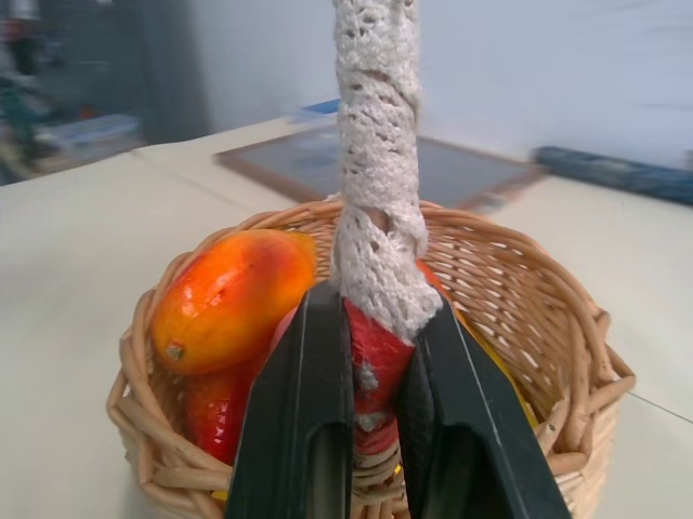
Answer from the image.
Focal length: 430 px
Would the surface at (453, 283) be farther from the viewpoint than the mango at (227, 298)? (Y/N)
Y.
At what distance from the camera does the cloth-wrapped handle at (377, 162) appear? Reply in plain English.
That's 7 cm.
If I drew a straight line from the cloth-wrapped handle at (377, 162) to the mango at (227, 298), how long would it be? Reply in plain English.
I'd say 12 cm.
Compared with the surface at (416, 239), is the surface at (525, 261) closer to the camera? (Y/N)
N.
